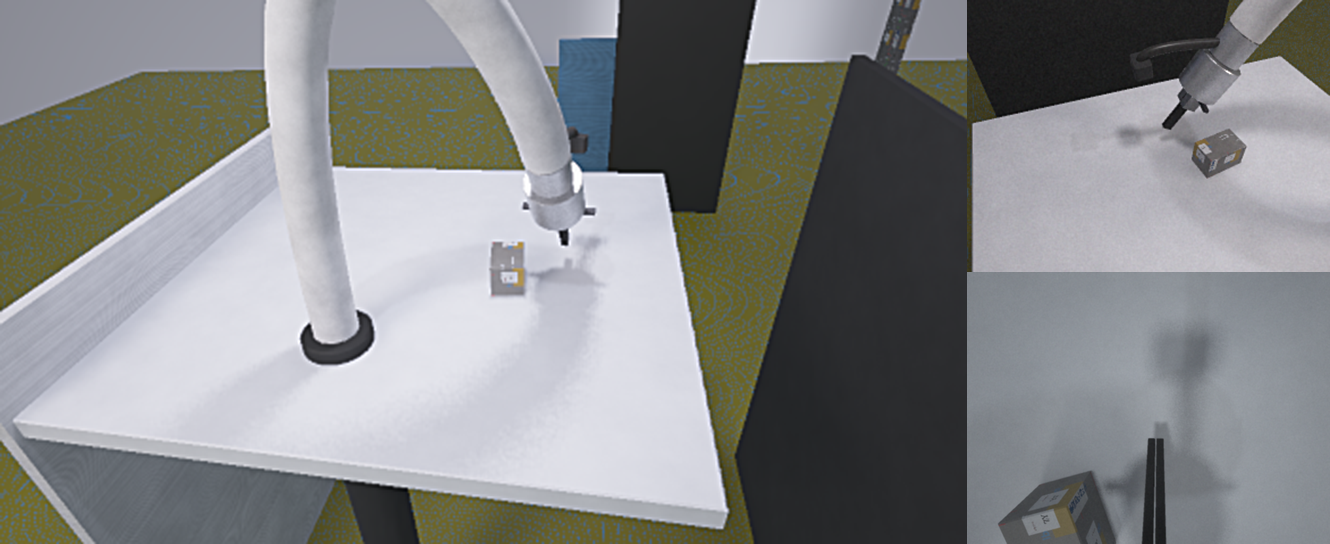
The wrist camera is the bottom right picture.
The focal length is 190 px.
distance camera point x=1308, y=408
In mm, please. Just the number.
148
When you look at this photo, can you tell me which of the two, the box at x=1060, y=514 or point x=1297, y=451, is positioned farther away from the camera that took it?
point x=1297, y=451
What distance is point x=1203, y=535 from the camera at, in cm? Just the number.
16.8
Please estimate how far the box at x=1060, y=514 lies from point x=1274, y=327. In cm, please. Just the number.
19.5
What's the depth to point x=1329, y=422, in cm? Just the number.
15.0
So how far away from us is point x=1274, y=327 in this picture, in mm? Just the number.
140
